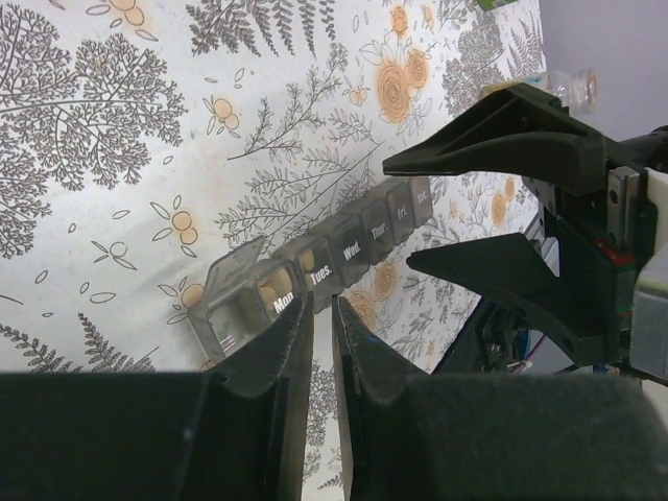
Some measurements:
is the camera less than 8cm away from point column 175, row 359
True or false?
False

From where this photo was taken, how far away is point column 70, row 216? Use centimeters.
15.9cm

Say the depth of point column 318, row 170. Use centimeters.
25.5cm

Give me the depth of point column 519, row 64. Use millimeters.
484mm

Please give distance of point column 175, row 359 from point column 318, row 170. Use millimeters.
137mm

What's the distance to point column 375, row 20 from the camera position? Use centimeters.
28.7cm

